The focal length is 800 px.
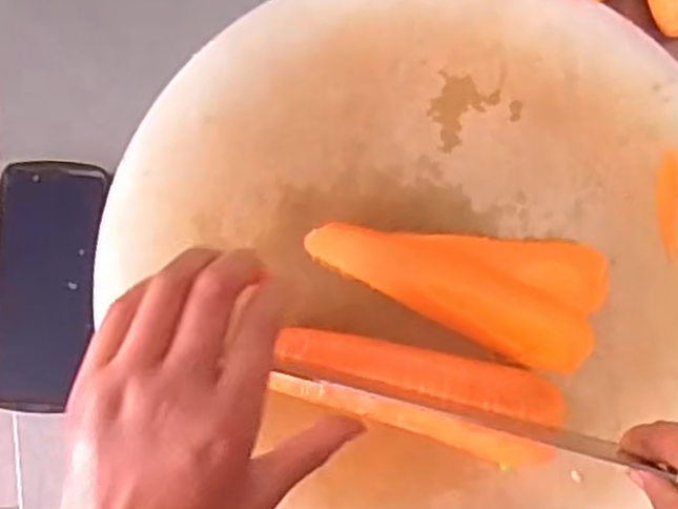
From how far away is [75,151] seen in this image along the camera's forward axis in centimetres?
55.5

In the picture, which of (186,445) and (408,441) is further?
(408,441)

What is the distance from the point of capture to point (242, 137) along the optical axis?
0.526 metres

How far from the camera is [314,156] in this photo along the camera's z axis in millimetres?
520

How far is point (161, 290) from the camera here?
0.322 metres

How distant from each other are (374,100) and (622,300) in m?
0.199

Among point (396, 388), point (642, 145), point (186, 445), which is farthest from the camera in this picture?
point (642, 145)

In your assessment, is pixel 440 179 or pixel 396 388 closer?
pixel 396 388

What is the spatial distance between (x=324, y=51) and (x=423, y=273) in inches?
6.26

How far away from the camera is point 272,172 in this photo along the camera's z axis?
0.523 metres

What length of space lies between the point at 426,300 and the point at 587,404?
11.3cm

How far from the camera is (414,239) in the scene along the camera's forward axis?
1.655 ft

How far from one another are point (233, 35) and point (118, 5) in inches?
4.51

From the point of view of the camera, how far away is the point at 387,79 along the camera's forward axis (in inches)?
20.44

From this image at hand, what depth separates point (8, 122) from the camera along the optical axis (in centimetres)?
57.2

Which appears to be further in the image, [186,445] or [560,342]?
[560,342]

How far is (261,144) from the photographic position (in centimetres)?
52.5

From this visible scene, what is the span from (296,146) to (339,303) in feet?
0.348

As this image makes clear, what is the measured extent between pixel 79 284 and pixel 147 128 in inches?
4.55

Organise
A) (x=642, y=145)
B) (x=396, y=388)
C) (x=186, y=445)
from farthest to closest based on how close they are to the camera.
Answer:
(x=642, y=145)
(x=396, y=388)
(x=186, y=445)

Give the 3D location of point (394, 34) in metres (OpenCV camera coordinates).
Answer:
(0.036, -0.143, 0.521)

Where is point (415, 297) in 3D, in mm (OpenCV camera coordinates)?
(48, 27, 501)

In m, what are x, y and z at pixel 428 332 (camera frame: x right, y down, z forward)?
(0.056, 0.049, 0.500)
